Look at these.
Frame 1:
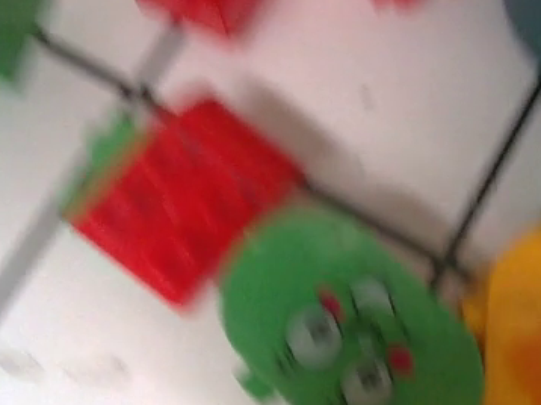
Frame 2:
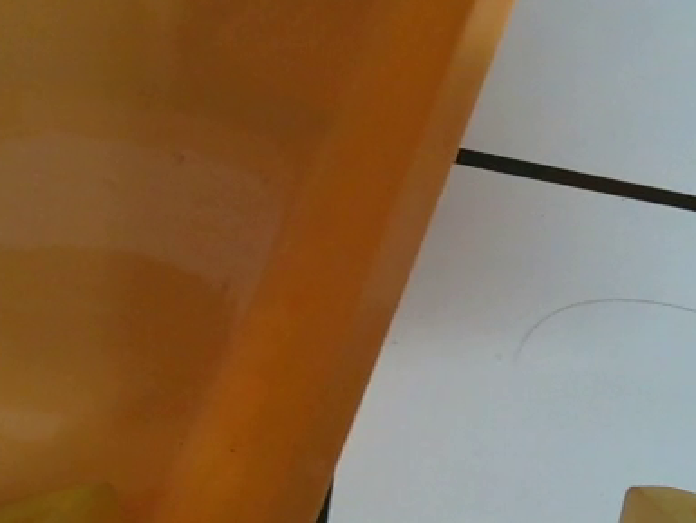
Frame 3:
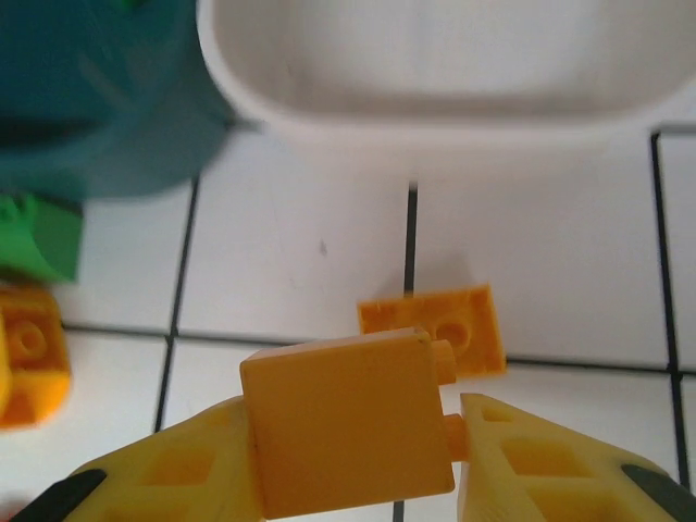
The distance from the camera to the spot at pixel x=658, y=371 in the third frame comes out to 15.9 centimeters.
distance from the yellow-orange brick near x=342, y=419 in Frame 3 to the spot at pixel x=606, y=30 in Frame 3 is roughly 20.1 centimeters
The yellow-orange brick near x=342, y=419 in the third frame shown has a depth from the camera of 8.0 centimeters.
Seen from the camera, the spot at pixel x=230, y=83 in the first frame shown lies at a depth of 17.7 centimeters.
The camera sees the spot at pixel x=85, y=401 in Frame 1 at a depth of 15.8 centimeters.
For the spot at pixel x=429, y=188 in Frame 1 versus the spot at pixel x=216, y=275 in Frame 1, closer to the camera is the spot at pixel x=216, y=275 in Frame 1.
